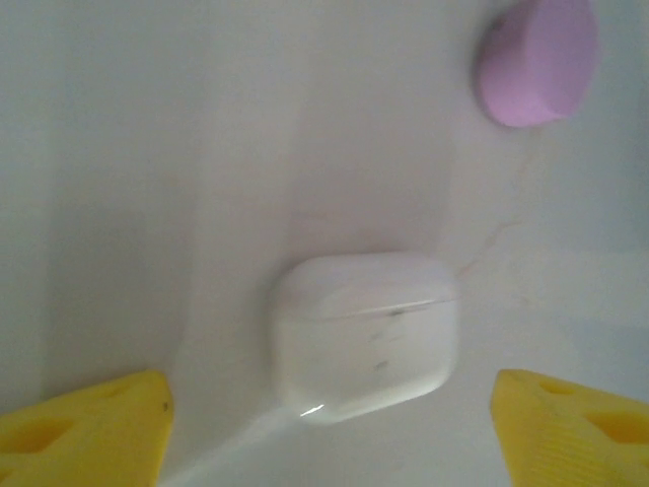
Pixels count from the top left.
Question: How far from the camera would you say the counter at column 151, row 151 is, in inches? Just the number.
Answer: 3.8

Question: Determine whether the white charging case at column 366, row 335 is located at a distance greater than 8 inches from the camera. Return a boolean.
Answer: False

Question: From the camera's point of view, which is nearer: the surface at column 7, row 384 or the surface at column 385, row 377?
Answer: surface at column 7, row 384

Question: What's the camera's distance to the surface at column 195, row 56, in inches? Just the number.
Answer: 4.0

Question: Please report the distance between the lens and the surface at column 173, row 14. [inches] Just the number.
Answer: 3.9

Question: Kindly provide the distance between the counter at column 151, row 151 and the white charging case at column 366, row 335. [inches] Just the number.
Answer: 2.9

Question: What depth would a depth sensor at the camera report for the surface at column 8, row 246, in inches? Just the number.
Answer: 3.2

